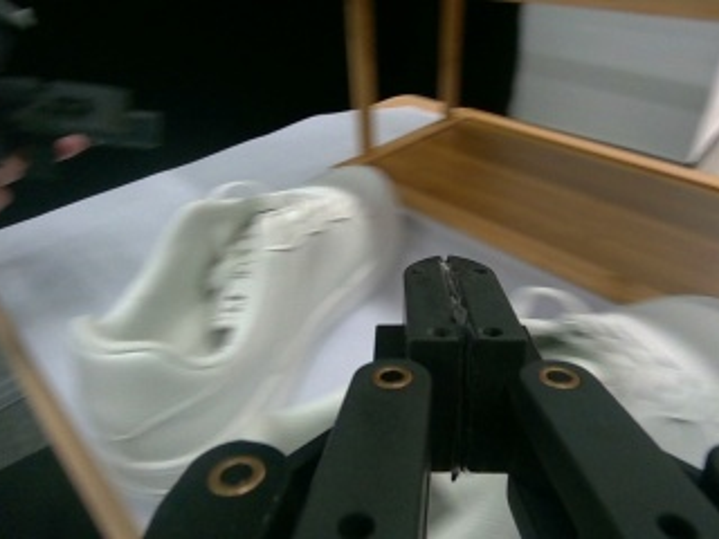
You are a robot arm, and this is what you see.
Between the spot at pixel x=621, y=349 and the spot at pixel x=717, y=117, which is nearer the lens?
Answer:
the spot at pixel x=621, y=349
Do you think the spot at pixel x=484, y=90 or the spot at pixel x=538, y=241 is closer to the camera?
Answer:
the spot at pixel x=538, y=241
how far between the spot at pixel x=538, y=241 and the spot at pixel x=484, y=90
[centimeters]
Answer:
160.1 cm
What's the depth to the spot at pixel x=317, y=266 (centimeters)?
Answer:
31.3 cm
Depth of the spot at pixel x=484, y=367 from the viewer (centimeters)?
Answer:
7.5 cm
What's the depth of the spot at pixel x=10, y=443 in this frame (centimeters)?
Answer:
109.9 cm
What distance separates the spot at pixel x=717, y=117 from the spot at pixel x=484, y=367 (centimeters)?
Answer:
212.2 cm
